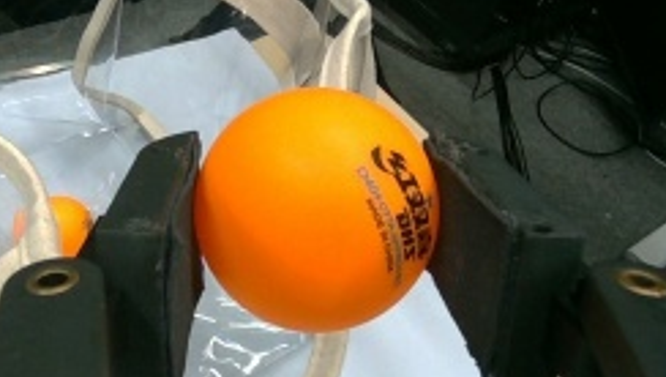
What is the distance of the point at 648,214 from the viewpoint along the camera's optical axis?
148.7 centimetres

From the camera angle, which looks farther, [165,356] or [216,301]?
[216,301]

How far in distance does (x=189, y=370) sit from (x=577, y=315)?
278 millimetres

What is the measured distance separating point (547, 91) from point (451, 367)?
1.489 metres

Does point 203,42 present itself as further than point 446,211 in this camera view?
Yes

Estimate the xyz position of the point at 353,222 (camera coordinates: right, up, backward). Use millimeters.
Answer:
(3, -5, -84)

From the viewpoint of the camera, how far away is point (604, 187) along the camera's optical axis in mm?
1510

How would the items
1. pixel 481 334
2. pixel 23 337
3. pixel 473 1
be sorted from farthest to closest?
pixel 473 1 > pixel 481 334 > pixel 23 337

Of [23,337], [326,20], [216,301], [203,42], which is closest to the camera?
[23,337]

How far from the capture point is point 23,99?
1.274ft

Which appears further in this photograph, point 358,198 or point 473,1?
point 473,1

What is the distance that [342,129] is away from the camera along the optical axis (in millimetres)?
88

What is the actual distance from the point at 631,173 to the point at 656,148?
137 millimetres

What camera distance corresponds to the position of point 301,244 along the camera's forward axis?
0.273 ft

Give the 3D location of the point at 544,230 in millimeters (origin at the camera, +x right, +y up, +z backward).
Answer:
(26, -5, -77)

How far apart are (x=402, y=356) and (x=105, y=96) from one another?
0.245m

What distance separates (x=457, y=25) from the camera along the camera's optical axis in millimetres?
1626

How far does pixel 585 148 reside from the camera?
158.3cm

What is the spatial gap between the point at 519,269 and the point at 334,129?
0.103 feet

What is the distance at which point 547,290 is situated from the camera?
0.077m

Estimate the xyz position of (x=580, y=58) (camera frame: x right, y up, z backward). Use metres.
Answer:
(0.726, 0.389, -1.829)

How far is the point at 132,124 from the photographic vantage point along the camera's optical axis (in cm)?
40.6
